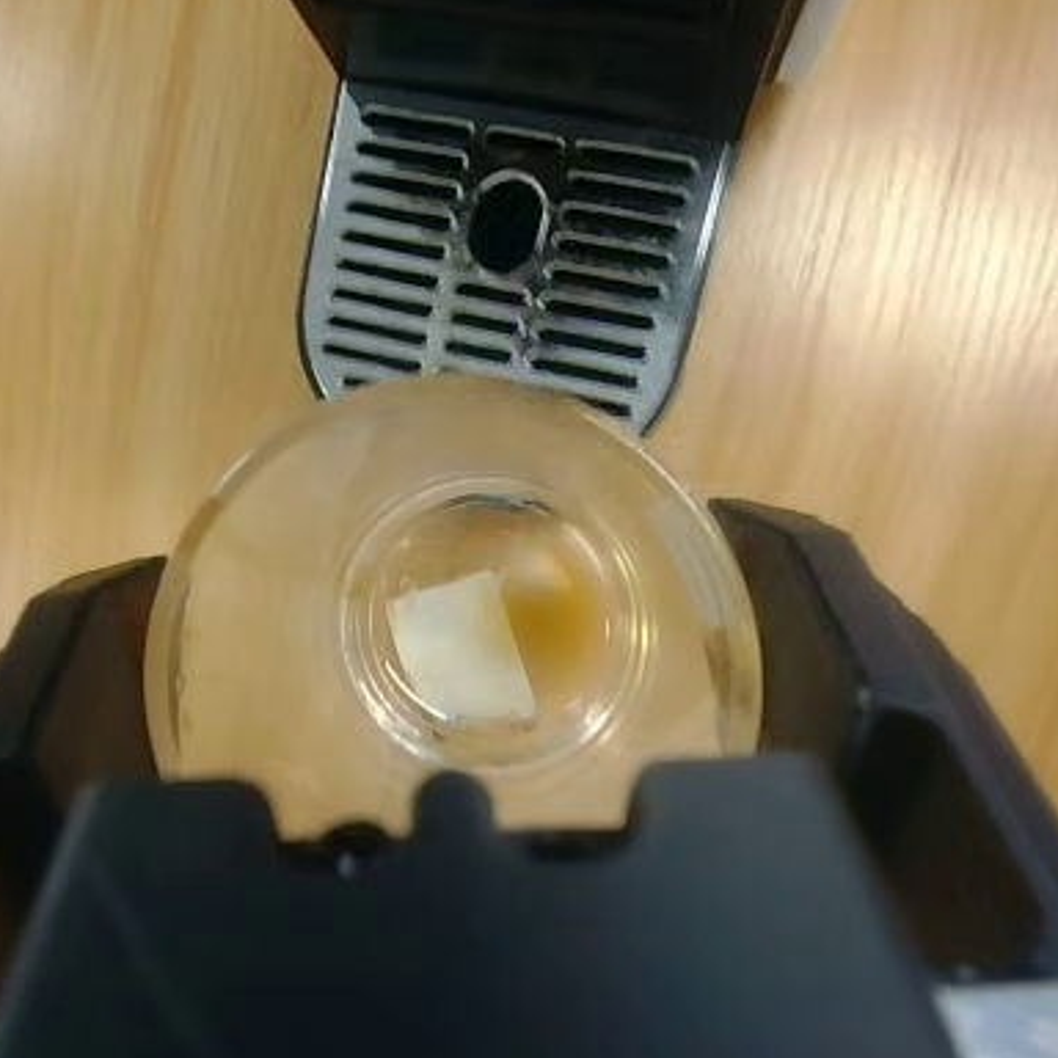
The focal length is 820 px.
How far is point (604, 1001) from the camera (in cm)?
4.4
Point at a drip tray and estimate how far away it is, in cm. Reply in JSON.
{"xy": [491, 241], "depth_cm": 17.2}
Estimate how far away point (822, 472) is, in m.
0.187
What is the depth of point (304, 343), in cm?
18.2
